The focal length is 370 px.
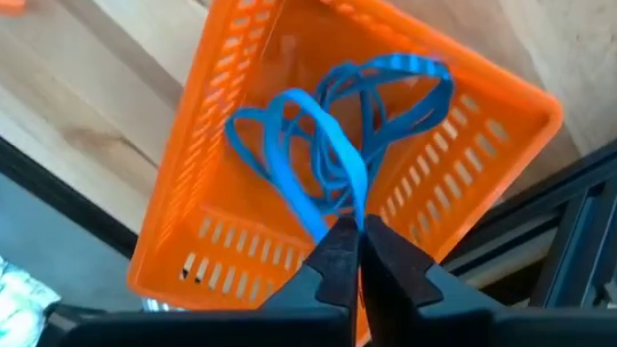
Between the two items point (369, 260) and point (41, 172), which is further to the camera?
point (41, 172)

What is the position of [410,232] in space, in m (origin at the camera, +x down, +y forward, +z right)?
(0.027, 0.168, 0.047)

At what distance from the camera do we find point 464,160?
0.491ft

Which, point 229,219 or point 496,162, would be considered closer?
point 496,162

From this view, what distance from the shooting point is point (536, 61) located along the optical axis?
0.521 ft

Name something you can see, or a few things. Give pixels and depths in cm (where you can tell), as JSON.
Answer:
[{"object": "blue rubber band", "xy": [331, 134]}, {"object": "orange basket", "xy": [263, 225], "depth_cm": 21.5}]

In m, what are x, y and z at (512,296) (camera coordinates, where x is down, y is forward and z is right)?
(0.074, 0.216, 0.122)

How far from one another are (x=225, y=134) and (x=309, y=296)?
0.13m

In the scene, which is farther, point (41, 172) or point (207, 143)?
point (41, 172)

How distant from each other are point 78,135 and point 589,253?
9.84 inches

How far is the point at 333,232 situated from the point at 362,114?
9.4 cm

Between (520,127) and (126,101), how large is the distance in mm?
173

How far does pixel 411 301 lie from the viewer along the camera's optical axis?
0.06 metres

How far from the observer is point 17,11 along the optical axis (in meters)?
0.16

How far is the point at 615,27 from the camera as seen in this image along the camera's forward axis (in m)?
0.15

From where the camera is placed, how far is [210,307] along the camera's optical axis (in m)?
0.17

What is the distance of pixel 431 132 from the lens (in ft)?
0.57

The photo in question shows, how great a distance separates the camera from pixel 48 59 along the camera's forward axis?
0.17 meters
